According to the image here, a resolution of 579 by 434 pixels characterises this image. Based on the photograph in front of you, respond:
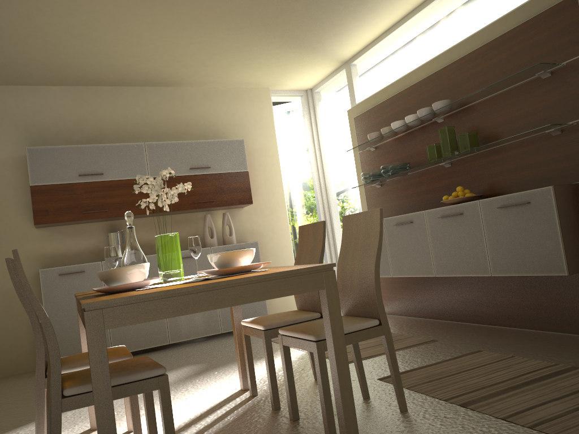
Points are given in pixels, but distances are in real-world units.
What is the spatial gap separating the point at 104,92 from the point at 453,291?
14.2ft

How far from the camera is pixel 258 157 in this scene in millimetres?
6381

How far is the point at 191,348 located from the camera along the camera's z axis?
5171 mm

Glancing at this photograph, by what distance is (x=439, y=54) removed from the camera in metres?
4.61

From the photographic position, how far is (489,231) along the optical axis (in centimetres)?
366

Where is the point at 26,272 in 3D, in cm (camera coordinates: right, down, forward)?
(-272, 57, 517)

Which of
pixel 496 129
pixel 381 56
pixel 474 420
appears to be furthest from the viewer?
pixel 381 56

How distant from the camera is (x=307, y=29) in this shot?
497 centimetres

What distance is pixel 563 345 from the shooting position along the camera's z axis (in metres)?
3.28

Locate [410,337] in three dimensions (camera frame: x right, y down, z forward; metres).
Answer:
(1.01, 1.01, 4.19)

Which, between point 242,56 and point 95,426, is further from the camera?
point 242,56

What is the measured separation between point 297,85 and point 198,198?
2142 mm

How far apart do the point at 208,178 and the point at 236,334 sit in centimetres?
278

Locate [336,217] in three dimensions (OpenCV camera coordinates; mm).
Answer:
(625, 4, 6643)

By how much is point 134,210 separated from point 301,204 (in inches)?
88.6

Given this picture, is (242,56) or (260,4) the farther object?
(242,56)

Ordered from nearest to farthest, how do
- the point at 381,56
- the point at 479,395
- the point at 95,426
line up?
the point at 479,395 → the point at 95,426 → the point at 381,56

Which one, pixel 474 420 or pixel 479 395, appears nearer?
pixel 474 420

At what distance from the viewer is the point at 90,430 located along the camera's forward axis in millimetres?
2883

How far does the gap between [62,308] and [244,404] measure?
9.23 feet

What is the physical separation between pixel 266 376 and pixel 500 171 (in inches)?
93.9

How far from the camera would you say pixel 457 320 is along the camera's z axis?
455 cm

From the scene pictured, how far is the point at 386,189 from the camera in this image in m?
5.32
